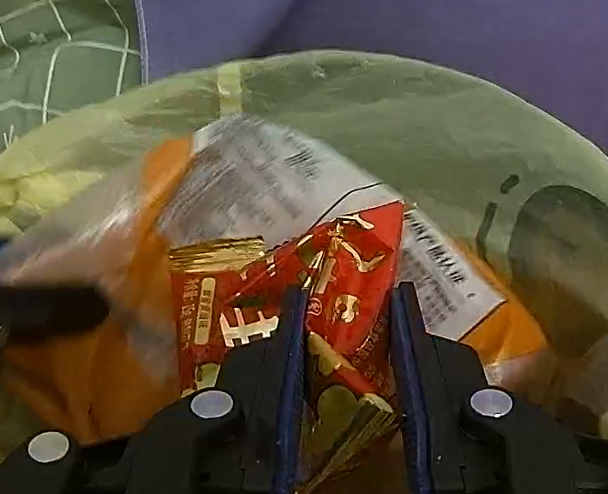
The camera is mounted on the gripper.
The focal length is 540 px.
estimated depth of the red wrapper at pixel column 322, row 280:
13.1cm.
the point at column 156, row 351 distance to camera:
15.5cm.
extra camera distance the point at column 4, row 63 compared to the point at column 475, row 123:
17.6cm.
